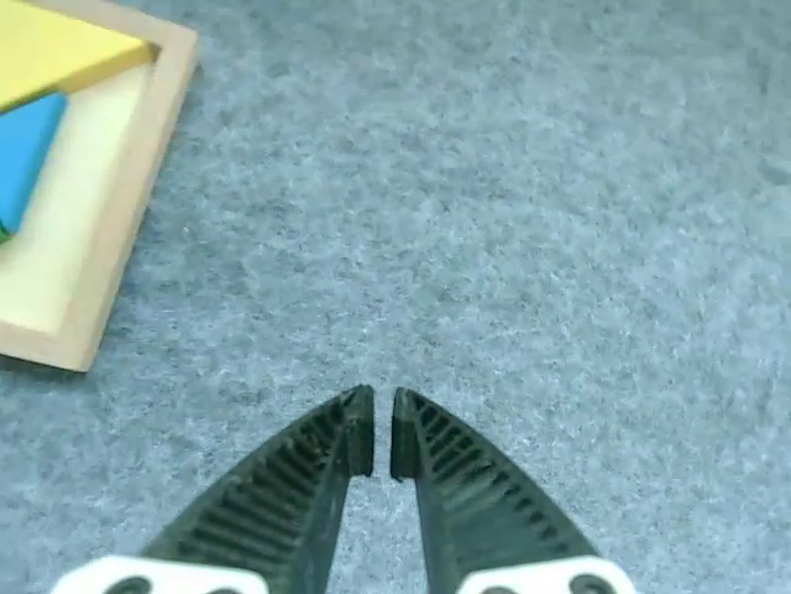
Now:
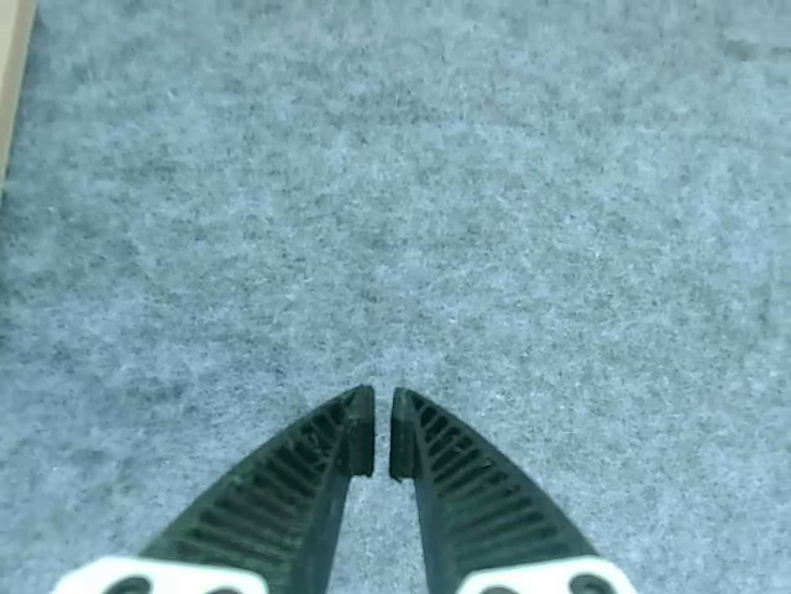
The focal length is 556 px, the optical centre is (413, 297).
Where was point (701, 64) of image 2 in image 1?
[741, 182]
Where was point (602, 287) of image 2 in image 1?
[627, 362]
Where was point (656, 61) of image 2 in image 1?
[704, 175]
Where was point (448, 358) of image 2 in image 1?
[487, 402]
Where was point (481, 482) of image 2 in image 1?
on the gripper
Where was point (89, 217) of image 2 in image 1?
[213, 240]
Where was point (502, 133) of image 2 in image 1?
[563, 218]
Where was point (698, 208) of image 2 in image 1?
[720, 306]
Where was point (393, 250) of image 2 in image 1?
[456, 305]
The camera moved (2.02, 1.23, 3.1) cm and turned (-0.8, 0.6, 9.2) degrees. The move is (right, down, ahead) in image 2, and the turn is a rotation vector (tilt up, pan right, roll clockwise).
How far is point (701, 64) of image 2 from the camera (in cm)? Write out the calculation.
In image 1: (741, 182)
Lens distortion: small
Without the rotation = (741, 182) rotated by (0.8, -0.6, -9.2) degrees = (711, 124)
Parallax in y = 124 - 64 = 60 px
Pixels from centre = 124 - 297 = -173 px
Depth = (focal length × move down - pixels from centre × move ahead) / parallax = (556 × 1.23 - (-173) × 3.1) / 60 = (683.88 - (-536.3)) / 60 = 1220.18 / 60 = 20.3 cm
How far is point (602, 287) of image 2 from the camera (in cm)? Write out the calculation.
In image 1: (627, 362)
Lens distortion: small
Without the rotation = (627, 362) rotated by (0.8, -0.6, -9.2) degrees = (627, 320)
Parallax in y = 320 - 287 = 33 px
Pixels from centre = 320 - 297 = 23 px
Depth = (focal length × move down - pixels from centre × move ahead) / parallax = (556 × 1.23 - 23 × 3.1) / 33 = (683.88 - 71.3) / 33 = 612.58 / 33 = 18.6 cm
